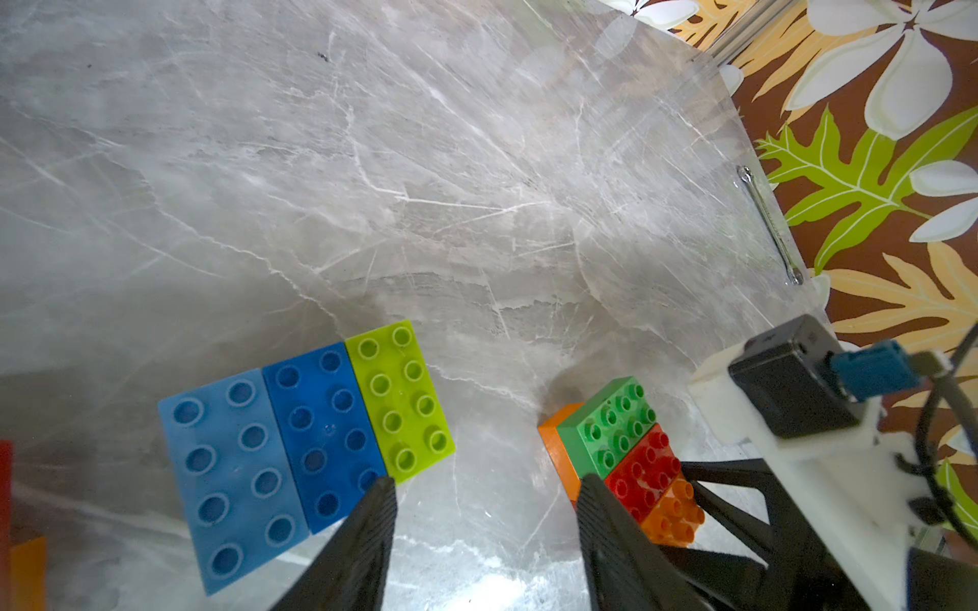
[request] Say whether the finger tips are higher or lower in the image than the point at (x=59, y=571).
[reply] higher
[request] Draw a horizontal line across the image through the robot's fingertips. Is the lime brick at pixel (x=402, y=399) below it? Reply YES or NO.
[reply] NO
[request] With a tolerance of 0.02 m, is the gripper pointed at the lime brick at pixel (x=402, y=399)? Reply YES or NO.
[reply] NO
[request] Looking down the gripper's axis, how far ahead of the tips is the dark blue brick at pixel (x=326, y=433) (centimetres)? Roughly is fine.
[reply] 4
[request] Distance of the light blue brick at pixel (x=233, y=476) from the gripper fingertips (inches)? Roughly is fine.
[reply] 4
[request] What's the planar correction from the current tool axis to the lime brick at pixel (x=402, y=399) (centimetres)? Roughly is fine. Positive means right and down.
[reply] (-4, 2)
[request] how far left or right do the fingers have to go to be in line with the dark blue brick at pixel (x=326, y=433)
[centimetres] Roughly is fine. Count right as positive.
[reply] -6
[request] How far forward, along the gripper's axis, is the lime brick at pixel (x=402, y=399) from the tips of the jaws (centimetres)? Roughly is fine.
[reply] 6
